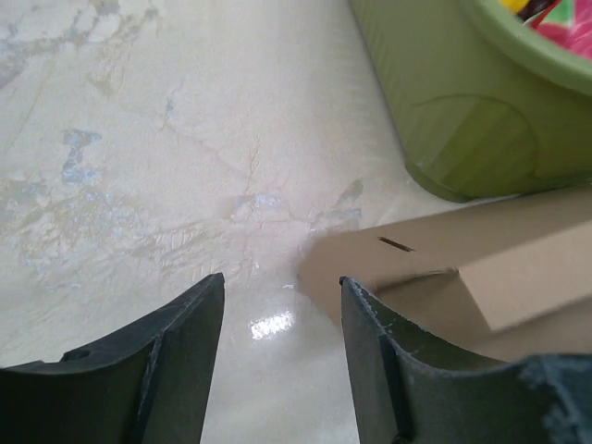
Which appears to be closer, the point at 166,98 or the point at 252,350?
the point at 252,350

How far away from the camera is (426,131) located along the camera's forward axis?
27.2cm

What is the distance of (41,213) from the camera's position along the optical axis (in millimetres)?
284

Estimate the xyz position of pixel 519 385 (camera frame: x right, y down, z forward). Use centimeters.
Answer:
(2.3, 1.7, 3.7)

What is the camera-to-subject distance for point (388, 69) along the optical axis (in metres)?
0.31

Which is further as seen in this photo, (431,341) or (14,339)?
(14,339)

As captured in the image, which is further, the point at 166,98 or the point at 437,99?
the point at 166,98

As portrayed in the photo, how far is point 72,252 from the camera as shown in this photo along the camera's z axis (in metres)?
0.27

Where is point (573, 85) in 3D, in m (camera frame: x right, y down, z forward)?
(0.129, -0.066, 0.169)

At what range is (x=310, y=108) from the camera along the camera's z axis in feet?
1.15

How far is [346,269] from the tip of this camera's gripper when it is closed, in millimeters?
73

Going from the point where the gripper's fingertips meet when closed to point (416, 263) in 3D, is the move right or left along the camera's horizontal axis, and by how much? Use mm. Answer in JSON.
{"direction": "right", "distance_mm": 68}

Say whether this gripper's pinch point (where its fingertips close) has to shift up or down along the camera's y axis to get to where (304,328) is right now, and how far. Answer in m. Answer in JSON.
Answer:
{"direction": "down", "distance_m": 0.053}

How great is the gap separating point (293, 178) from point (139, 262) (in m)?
0.14

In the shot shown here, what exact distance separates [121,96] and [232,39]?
0.422ft

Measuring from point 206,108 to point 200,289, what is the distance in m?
0.26

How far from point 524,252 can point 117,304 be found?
0.857ft

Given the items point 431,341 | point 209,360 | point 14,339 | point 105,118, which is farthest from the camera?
point 105,118

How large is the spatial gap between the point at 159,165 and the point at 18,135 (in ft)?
0.41

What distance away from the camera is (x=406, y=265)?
0.19 m

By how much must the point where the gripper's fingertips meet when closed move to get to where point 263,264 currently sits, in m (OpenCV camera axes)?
(-0.022, 0.006, 0.138)

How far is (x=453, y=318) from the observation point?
0.17m

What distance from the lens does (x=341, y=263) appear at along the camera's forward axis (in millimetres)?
226

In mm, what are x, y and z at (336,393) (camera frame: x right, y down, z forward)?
(24, 119, 254)

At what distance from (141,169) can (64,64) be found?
0.15m

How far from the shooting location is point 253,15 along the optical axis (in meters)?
0.39

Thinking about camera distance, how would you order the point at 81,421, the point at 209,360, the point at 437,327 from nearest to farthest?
the point at 81,421 → the point at 209,360 → the point at 437,327
